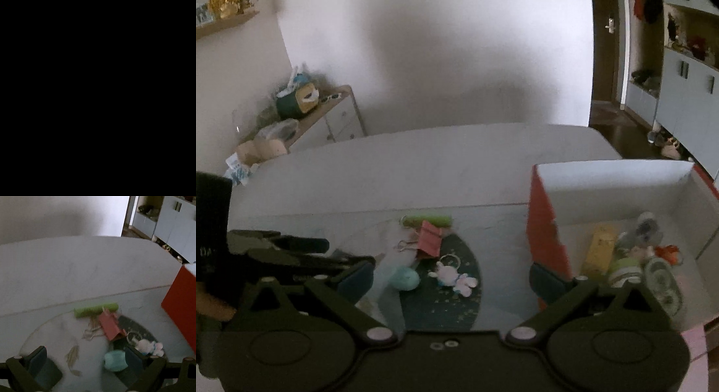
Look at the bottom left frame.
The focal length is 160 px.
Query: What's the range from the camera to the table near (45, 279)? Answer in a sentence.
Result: In this image, the depth of the table near (45, 279) is roughly 0.323 m.
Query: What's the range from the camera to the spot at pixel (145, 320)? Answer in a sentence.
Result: In this image, the depth of the spot at pixel (145, 320) is roughly 0.281 m.
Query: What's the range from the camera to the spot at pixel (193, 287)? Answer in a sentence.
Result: In this image, the depth of the spot at pixel (193, 287) is roughly 0.237 m.
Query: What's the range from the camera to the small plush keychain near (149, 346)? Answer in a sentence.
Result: In this image, the depth of the small plush keychain near (149, 346) is roughly 0.225 m.
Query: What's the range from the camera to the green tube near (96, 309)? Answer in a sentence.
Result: In this image, the depth of the green tube near (96, 309) is roughly 0.265 m.
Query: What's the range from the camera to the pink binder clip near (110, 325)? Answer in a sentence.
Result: In this image, the depth of the pink binder clip near (110, 325) is roughly 0.241 m.
